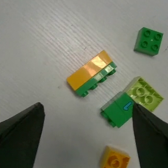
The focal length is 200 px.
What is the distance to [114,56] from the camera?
0.299 meters

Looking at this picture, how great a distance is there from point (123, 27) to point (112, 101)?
11.3 cm

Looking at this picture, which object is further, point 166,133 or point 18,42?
point 18,42

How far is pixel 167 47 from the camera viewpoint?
30.3cm

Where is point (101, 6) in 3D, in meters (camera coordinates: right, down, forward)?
(0.026, -0.114, 0.299)

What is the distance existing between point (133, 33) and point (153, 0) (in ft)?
0.204

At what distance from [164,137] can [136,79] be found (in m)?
0.205

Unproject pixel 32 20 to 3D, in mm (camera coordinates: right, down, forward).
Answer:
(-74, -92, 294)

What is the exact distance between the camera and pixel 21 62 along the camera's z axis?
0.292m

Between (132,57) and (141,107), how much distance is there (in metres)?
0.182

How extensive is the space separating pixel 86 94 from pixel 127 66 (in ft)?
0.256

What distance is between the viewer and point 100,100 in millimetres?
297

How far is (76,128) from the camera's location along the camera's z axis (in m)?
0.294

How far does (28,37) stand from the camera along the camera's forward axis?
293mm

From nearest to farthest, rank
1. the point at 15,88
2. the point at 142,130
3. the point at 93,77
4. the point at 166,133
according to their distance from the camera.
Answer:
1. the point at 166,133
2. the point at 142,130
3. the point at 93,77
4. the point at 15,88

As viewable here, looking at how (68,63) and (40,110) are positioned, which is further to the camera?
(68,63)

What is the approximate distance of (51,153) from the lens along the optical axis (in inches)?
11.50

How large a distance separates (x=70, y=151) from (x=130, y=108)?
0.107m

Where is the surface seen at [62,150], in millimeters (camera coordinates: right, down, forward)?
(-31, 96, 293)

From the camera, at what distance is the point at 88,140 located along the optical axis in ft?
0.968

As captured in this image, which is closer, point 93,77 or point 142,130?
point 142,130

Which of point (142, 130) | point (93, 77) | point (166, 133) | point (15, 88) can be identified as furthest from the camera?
point (15, 88)

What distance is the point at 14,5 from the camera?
0.962 ft
